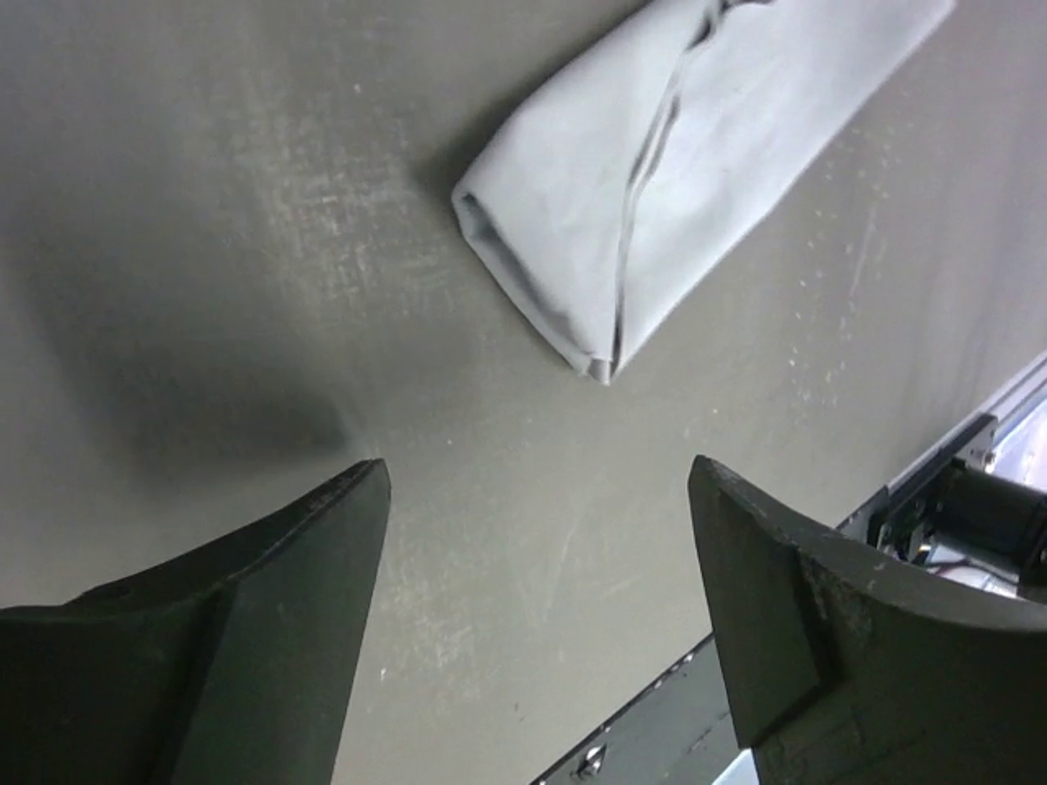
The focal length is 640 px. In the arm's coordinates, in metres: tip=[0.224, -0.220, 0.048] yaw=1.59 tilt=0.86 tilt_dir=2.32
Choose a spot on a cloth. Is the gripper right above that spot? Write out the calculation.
Cloth: pixel (633, 170)
Spot straight below the gripper: (457, 434)
Offset right in the picture ≈ 0.057 m
Offset up in the picture ≈ 0.067 m
Picture right, in the arm's axes = (cos(yaw), sin(yaw)) = (cos(1.59), sin(1.59)) = (-0.019, 1.000)
Picture up, in the arm's axes = (-sin(yaw), cos(yaw)) = (-1.000, -0.019)
Move = offset right × picture right + offset up × picture up = 0.057 × (-0.019, 1.000) + 0.067 × (-1.000, -0.019) = (-0.068, 0.056) m
Goal = tip + move = (0.224, -0.220) + (-0.068, 0.056) = (0.156, -0.164) m
Distance to move = √((-0.068)² + 0.056²) = 0.088 m
Lined up (within 0.02 m)? 0.088 ≥ 0.02, so no
